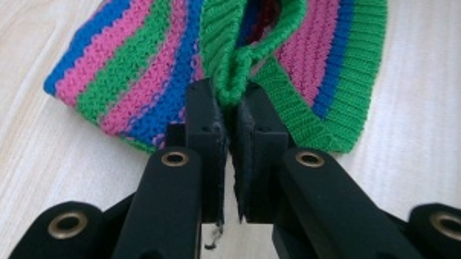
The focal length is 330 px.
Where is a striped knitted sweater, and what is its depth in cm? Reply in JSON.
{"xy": [248, 32], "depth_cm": 14.0}
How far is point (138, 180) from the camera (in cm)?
14.9
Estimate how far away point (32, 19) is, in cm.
19.6
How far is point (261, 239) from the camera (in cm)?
13.3
